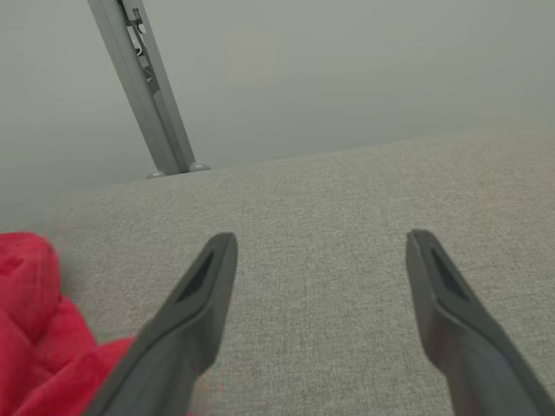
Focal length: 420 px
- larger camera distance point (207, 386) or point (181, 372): point (207, 386)
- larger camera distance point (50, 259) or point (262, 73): point (262, 73)
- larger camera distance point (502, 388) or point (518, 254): point (518, 254)
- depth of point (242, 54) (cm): 66.8
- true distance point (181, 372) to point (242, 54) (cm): 65.3
